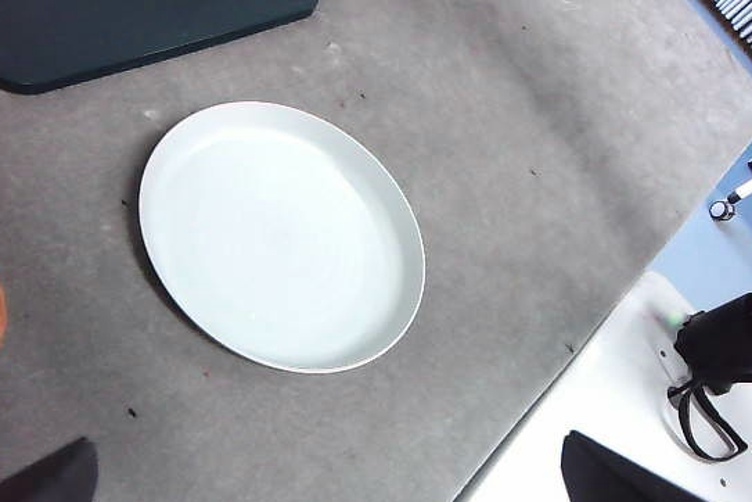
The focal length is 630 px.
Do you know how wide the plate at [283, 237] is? about 7.4 inches
